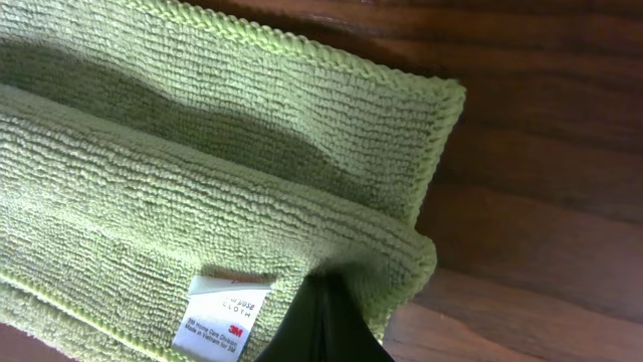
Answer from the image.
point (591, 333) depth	8.3 centimeters
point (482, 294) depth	8.7 centimeters
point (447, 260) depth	8.6 centimeters
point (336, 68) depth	7.3 centimeters
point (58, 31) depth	9.0 centimeters
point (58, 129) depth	9.2 centimeters
